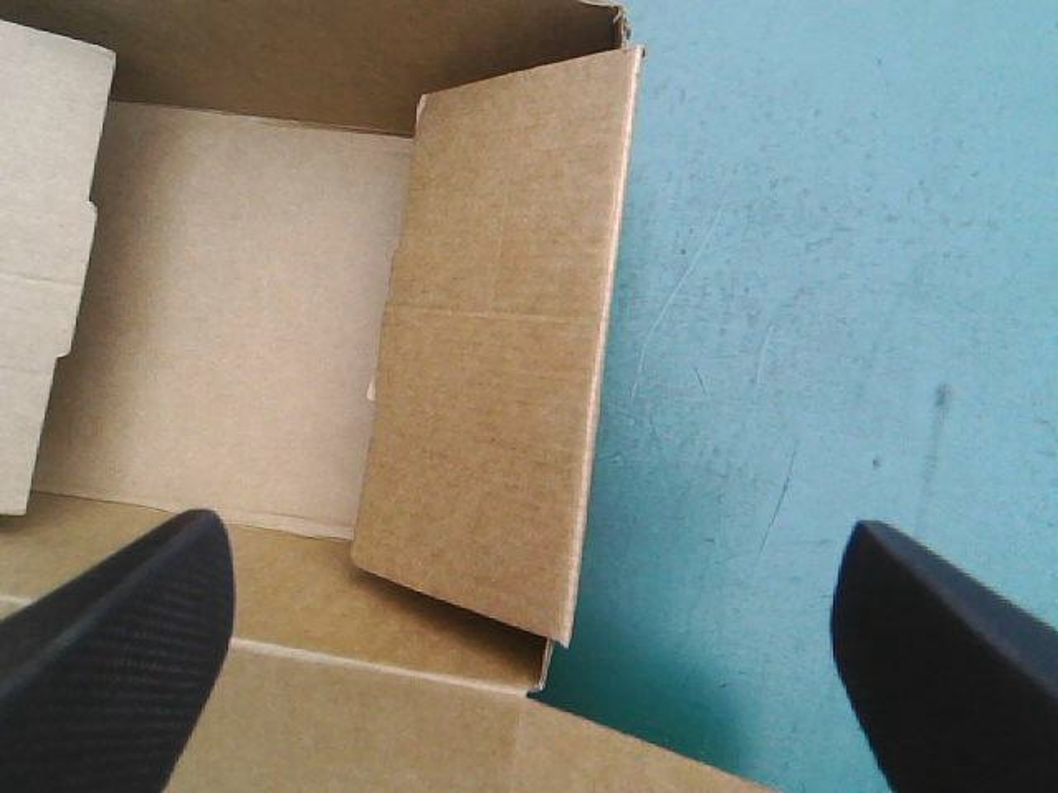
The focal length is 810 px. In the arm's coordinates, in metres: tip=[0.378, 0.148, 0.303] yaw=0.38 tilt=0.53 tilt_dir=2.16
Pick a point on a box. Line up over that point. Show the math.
Box: pixel (258, 370)
Spot straight below the gripper: (573, 535)
Gap right in the picture: about -0.144 m
Gap up in the picture: about 0.061 m
Picture right, in the arm's axes = (cos(yaw), sin(yaw)) = (cos(0.38), sin(0.38)) = (0.929, 0.371)
Picture up, in the arm's axes = (-sin(yaw), cos(yaw)) = (-0.371, 0.929)
Move = gap right * picture right + gap up * picture up = -0.144 * (0.929, 0.371) + 0.061 * (-0.371, 0.929) = (-0.156, 0.003) m
Goal = tip + move = (0.378, 0.148) + (-0.156, 0.003) = (0.222, 0.151) m
Length of the move = sqrt((-0.156)^2 + 0.003^2) = 0.156 m
Lined up to begin with (within 0.02 m)? 0.156 >= 0.02, so no
